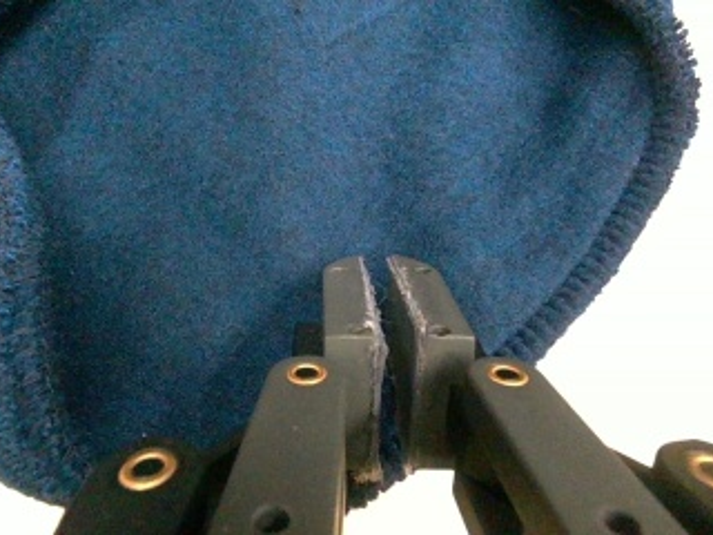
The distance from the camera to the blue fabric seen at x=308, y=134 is 11 centimeters.
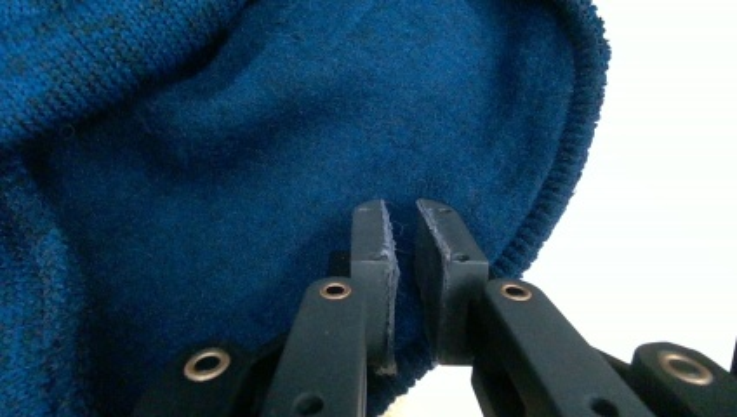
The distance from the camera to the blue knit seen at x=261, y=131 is 10 centimeters.
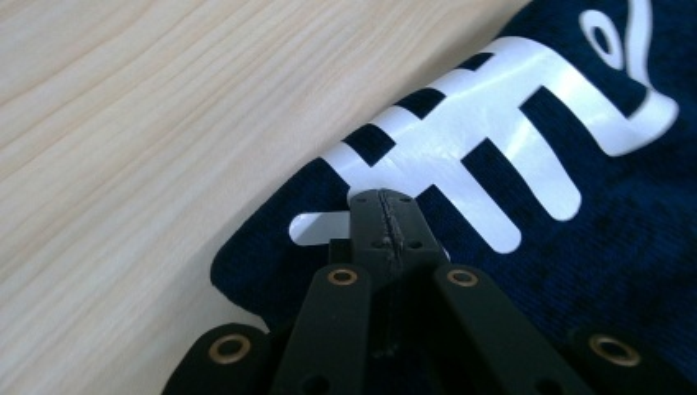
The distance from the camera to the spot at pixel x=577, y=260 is 13 centimeters.
